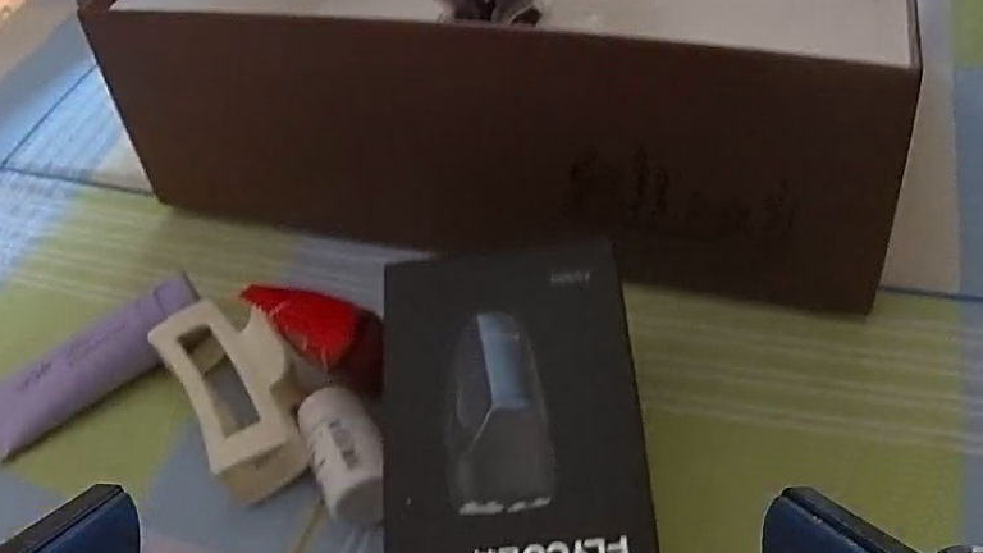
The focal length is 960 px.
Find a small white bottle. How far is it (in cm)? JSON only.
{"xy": [343, 449], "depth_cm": 32.3}
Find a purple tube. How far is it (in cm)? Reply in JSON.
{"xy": [91, 385], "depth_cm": 37.9}
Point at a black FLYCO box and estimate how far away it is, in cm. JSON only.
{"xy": [520, 456], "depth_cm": 28.2}
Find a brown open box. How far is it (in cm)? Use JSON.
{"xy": [494, 136], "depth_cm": 36.0}
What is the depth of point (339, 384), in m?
0.349
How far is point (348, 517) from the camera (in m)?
0.320
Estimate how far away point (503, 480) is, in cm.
27.8
